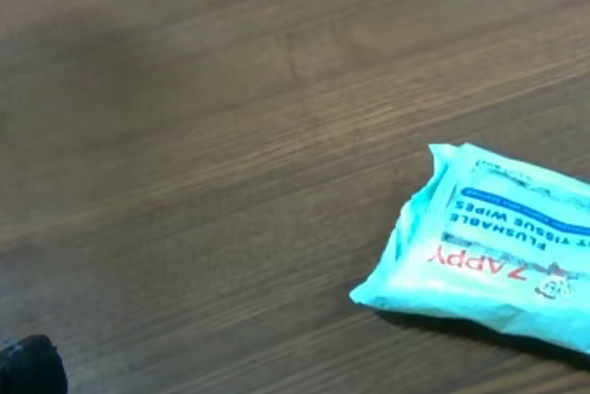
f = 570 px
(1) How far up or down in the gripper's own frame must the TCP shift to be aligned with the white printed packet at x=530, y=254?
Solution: 3.3 cm down
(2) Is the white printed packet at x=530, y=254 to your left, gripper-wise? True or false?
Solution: false
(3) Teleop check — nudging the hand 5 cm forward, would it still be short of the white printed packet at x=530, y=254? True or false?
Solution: true
